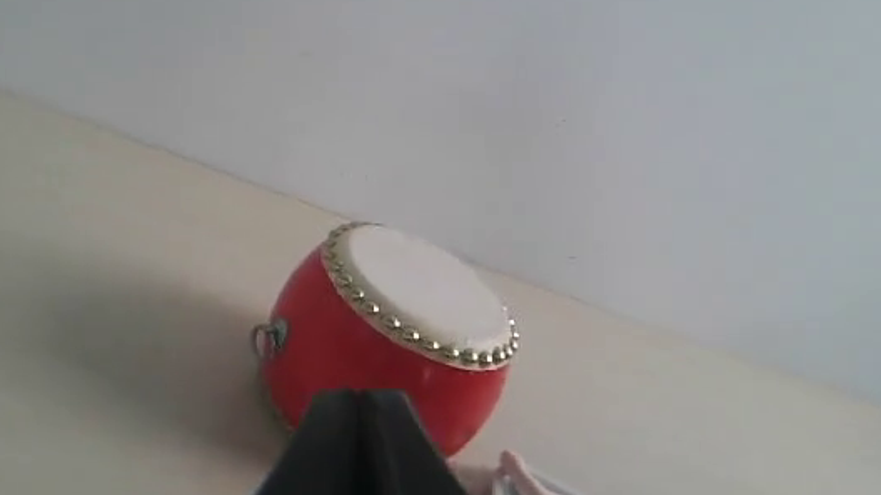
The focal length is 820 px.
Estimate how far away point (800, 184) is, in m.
0.793
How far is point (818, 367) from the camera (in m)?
0.934
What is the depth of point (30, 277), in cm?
47.5
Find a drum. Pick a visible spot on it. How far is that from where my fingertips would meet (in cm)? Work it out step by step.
Where the fingertips would meet: at (360, 449), depth ≈ 12.0 cm
Drum: at (379, 309), depth ≈ 41.5 cm
Forward = object depth - fingertip depth = 41.5 - 12.0 = 29.5 cm
Right of the fingertips ≈ 1.4 cm
Down from the fingertips ≈ 0.8 cm
Straight-line distance = √(forward² + right² + down²) = √(29.5² + 1.4² + 0.8²) = 29.5 cm
